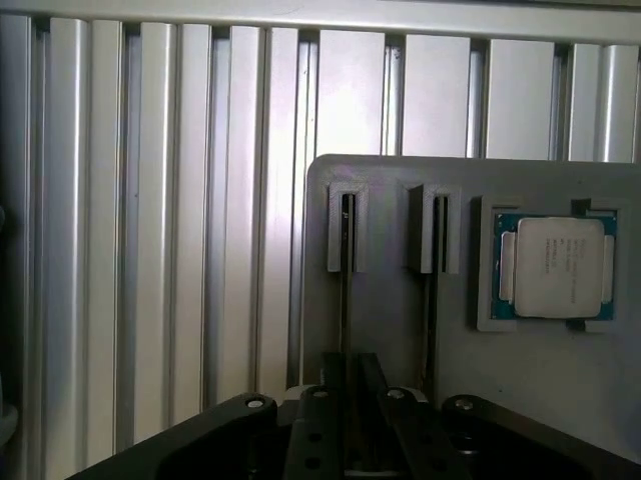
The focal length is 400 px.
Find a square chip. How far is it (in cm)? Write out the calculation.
Location: (555, 260)
Edges: (494, 265), (611, 268)
Apparent size = sqrt((611 - 494)^2 + (268 - 265)^2) = 117 px
True size ≈ 5.0 cm
Depth = focal length * true size / apparent size = 400 * 5.0 / 117 = 17.1 cm
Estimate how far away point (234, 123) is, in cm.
17.7
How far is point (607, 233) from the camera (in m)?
0.166
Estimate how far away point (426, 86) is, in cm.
18.0
